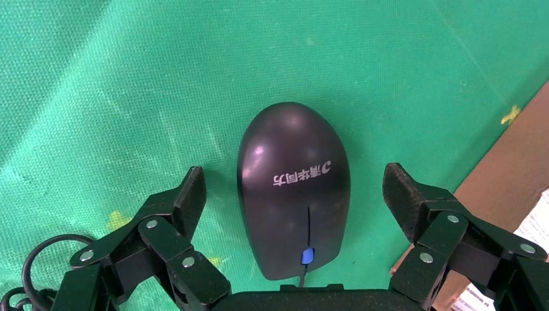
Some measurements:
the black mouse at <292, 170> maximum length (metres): 0.093
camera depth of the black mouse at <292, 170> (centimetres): 13.1
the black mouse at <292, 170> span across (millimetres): 57
